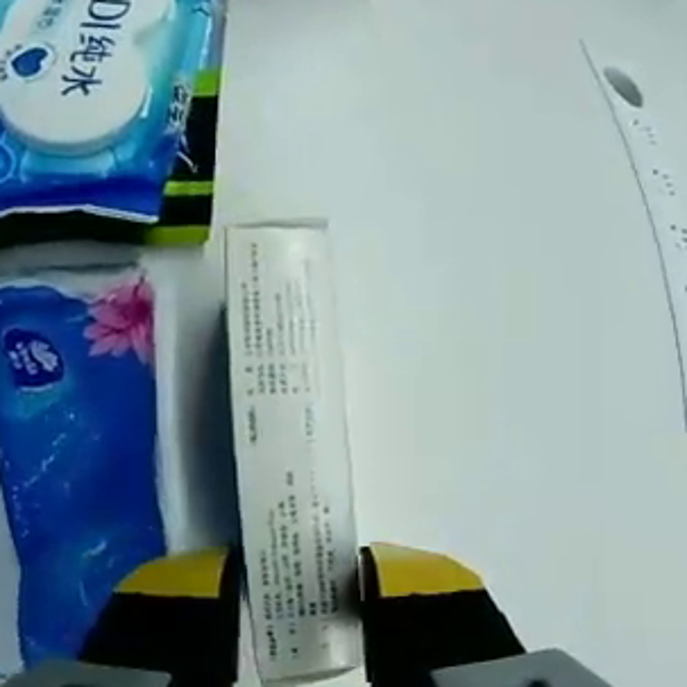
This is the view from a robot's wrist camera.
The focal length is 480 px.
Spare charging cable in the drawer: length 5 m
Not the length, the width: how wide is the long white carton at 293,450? 2.8 centimetres
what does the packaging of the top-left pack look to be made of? It looks like thin, shiny plastic film.
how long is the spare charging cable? The spare charging cable is 5 m long.
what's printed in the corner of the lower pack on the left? a pink flower
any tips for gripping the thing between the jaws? Squeeze it gently by its sides, since it looks like a thin box that could crush.
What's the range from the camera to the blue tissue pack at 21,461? 10.2 centimetres
